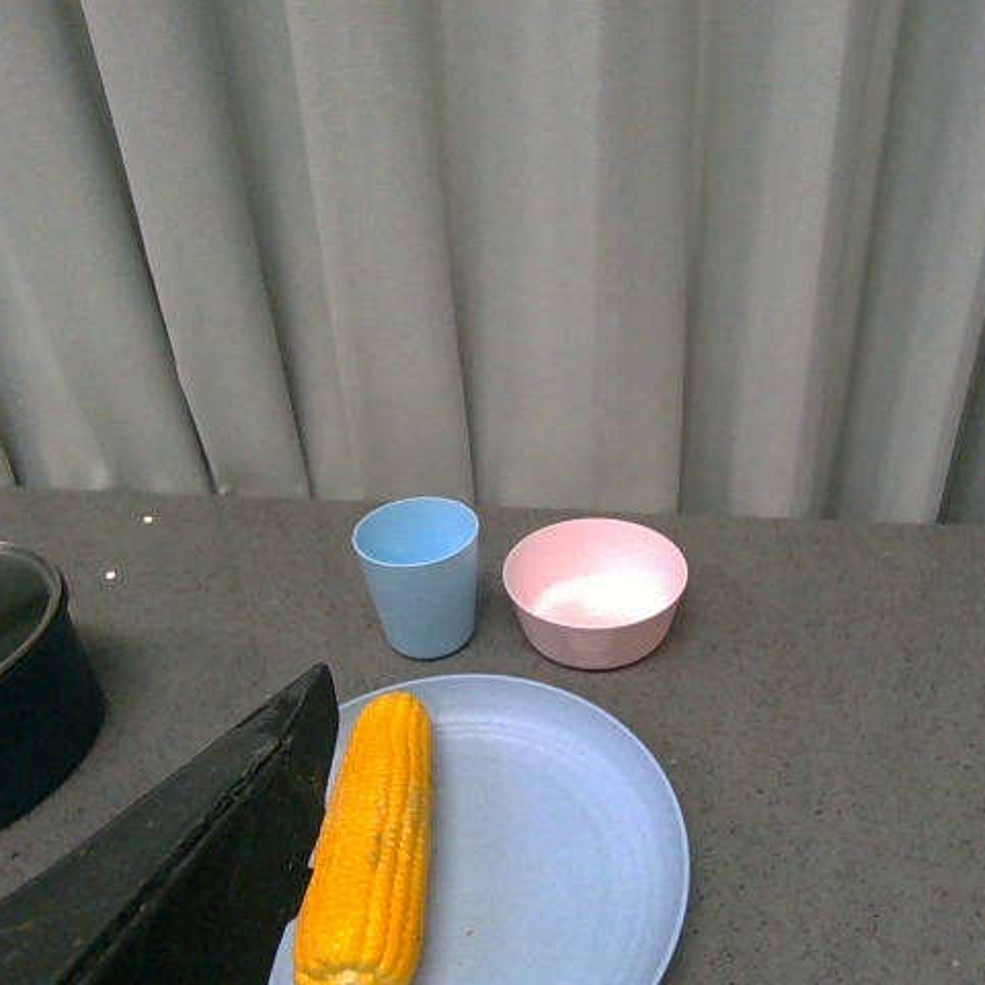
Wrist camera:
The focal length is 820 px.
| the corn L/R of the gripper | Left. |
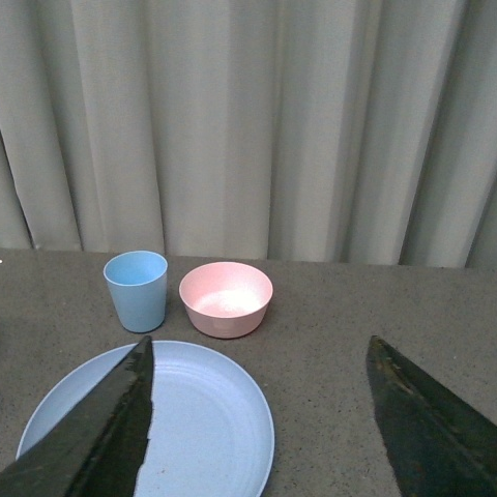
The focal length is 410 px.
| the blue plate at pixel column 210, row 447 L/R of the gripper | Left. |
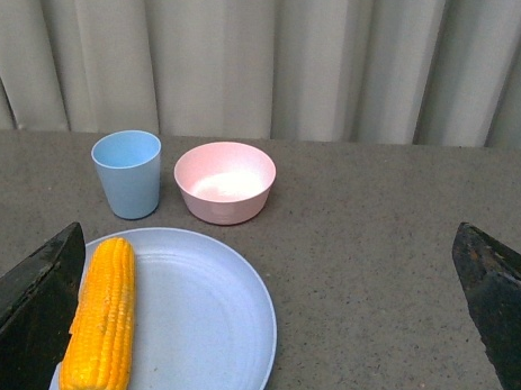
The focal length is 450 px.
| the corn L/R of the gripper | Left. |
